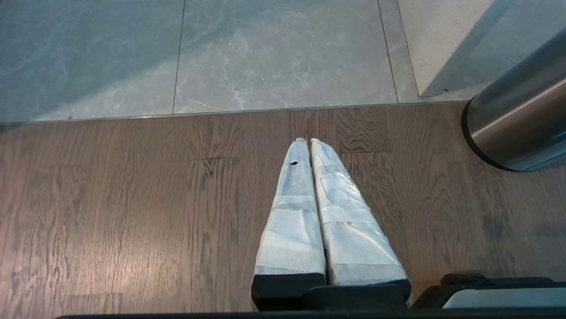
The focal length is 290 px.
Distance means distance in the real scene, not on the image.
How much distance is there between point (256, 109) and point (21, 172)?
0.64 metres

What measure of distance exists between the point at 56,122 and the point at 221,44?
511 mm

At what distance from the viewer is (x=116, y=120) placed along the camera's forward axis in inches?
31.08

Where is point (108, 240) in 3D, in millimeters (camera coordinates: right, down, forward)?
(-415, 181, 688)

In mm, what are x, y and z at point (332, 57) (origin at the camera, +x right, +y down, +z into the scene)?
(150, -314, 842)

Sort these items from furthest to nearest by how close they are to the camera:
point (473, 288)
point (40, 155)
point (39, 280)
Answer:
point (40, 155) → point (39, 280) → point (473, 288)

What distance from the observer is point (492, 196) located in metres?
0.70

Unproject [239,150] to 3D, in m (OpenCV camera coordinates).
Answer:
(-0.109, -0.036, 0.753)

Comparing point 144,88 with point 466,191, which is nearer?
point 466,191

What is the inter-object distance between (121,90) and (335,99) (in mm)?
611

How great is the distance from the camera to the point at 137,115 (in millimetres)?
793

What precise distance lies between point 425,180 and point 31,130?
1056 mm

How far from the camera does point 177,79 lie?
83.1 centimetres

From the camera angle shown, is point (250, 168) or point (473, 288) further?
point (250, 168)

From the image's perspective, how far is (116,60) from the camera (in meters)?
0.86

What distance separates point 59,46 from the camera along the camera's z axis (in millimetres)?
880

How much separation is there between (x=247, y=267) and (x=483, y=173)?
0.63 meters

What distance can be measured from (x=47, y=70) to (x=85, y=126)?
0.24 metres

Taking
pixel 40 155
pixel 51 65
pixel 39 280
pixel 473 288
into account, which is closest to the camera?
pixel 473 288

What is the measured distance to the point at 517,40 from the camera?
84.5 cm

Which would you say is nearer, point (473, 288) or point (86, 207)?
point (473, 288)

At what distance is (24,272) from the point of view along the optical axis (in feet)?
2.21

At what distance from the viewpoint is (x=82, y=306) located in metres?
0.65
